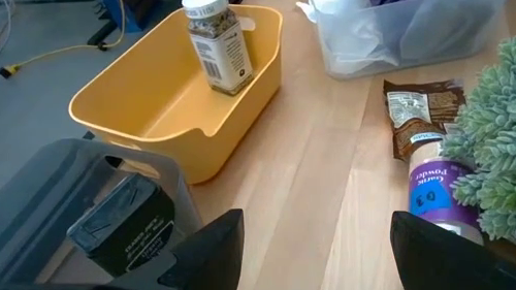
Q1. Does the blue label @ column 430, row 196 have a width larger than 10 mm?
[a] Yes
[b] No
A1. [a]

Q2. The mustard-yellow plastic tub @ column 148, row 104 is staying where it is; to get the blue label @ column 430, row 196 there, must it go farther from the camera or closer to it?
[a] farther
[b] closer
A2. [a]

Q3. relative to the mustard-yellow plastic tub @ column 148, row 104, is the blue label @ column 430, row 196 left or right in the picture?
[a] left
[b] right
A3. [b]

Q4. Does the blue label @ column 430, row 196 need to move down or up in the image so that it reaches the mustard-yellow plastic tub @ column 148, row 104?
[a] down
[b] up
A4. [b]

